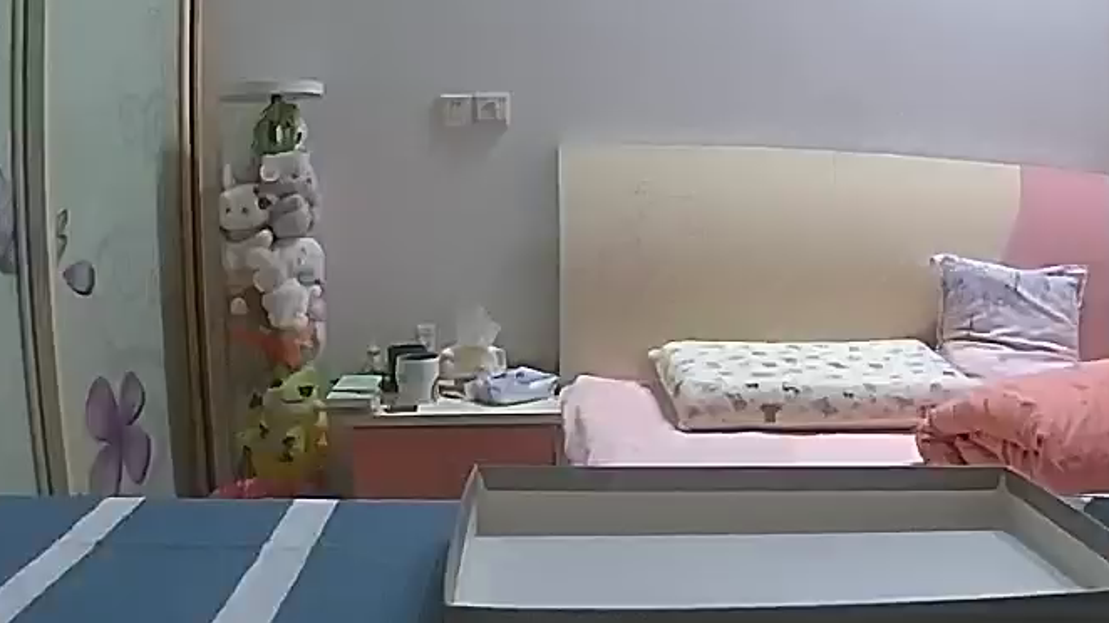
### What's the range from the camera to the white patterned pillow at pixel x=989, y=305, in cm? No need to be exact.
230 centimeters.

